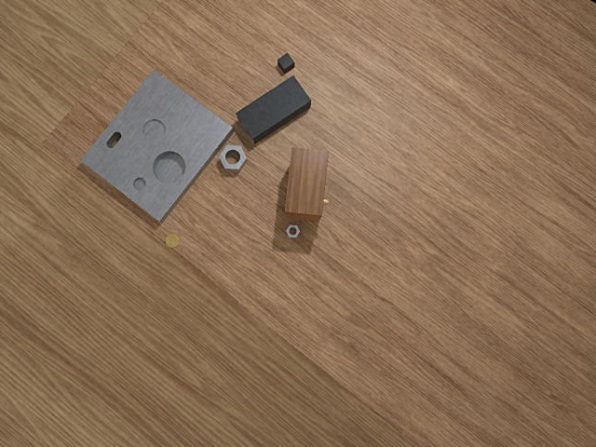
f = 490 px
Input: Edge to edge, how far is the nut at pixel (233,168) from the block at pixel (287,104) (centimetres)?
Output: 2
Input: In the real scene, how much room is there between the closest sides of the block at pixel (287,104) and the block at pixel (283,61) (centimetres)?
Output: 2
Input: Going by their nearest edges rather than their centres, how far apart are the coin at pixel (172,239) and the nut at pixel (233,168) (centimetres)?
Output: 13
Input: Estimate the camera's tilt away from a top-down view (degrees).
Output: 6
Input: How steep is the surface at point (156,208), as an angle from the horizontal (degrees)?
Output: 0
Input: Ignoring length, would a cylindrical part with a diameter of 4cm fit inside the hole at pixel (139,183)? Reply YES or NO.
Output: NO
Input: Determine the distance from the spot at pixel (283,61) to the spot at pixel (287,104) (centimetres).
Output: 8
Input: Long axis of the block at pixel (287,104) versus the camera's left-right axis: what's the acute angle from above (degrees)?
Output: 34
